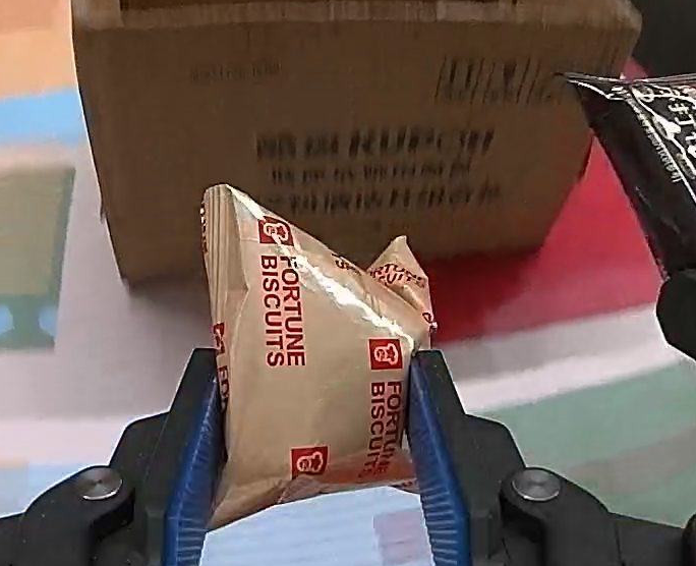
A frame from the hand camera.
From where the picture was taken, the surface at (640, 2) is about 73.2cm away.
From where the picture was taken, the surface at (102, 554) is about 6.9cm away.
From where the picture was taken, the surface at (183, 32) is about 19.2cm away.
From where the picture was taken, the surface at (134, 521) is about 7.5cm away.
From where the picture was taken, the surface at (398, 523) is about 24.4cm away.
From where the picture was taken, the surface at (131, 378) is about 27.1cm away.
